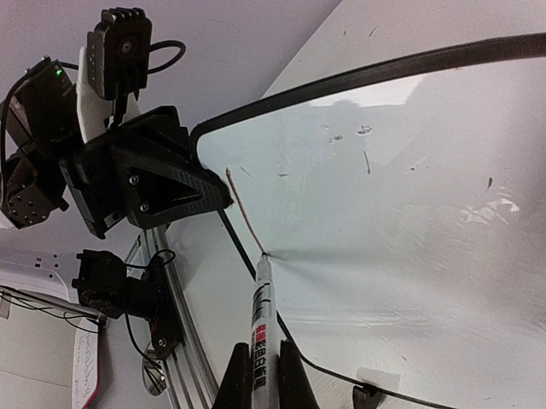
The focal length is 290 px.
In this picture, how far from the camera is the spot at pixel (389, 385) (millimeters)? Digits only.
172
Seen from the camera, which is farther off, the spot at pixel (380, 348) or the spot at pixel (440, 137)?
spot at pixel (380, 348)
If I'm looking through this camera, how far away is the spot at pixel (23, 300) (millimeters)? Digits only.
517
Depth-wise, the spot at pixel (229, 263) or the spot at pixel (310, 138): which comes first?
spot at pixel (310, 138)
